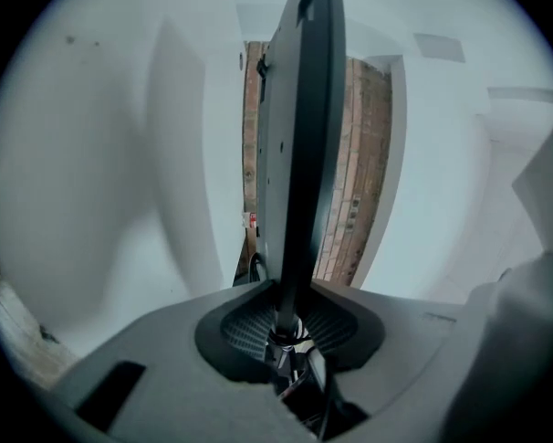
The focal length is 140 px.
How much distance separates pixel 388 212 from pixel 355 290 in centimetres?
77.6

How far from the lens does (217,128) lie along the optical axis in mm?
290

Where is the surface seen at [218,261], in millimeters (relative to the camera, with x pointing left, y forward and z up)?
(153, 344, -107)

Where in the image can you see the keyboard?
(300, 147)

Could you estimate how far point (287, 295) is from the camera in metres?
0.09

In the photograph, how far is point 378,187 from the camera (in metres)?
0.71

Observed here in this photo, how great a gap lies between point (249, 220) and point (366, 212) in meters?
0.71

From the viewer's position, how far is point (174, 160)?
15.8cm

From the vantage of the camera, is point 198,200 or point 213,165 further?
point 213,165

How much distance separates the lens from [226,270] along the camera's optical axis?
1.343 feet

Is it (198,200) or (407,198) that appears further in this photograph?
(407,198)

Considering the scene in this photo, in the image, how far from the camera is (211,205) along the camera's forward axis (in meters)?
0.30

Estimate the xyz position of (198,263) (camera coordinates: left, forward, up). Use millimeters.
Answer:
(148, 238, -80)

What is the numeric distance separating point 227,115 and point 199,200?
30.1cm

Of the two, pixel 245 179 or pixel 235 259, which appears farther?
pixel 245 179

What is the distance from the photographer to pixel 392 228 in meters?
0.63

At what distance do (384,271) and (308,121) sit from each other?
3.617 feet

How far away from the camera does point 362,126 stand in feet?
1.85
